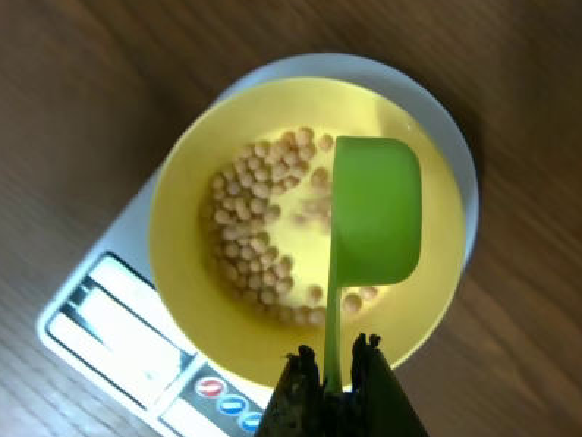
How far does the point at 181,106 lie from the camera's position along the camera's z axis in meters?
0.258

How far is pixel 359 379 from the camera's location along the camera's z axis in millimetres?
78

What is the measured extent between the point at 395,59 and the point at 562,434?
0.239 metres

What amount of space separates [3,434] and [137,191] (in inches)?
5.88

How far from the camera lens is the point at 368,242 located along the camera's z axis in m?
0.107

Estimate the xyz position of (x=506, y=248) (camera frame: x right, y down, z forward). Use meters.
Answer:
(0.123, 0.017, 0.264)

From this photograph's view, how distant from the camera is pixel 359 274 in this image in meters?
0.108

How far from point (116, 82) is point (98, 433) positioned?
0.189m

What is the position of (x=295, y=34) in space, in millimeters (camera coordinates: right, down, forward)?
(3, -99, 258)

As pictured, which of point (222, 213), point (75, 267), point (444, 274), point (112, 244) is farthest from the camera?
point (75, 267)

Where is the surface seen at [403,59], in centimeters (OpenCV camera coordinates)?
(6.3, -8.8, 25.9)

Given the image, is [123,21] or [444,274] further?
[123,21]

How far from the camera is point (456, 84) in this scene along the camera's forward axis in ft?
0.852

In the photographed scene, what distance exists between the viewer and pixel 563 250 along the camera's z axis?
265 millimetres

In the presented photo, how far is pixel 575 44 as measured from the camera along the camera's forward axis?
260 millimetres

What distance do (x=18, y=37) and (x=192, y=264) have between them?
0.161 metres

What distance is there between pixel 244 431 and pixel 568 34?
0.925 ft

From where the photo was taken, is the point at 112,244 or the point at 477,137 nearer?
the point at 112,244

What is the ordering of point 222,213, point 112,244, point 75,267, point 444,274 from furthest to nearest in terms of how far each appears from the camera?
point 75,267
point 112,244
point 222,213
point 444,274

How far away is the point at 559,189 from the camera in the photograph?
0.263m

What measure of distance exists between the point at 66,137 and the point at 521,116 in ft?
0.816

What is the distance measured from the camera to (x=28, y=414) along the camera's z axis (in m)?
0.263

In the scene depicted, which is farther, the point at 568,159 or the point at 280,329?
the point at 568,159
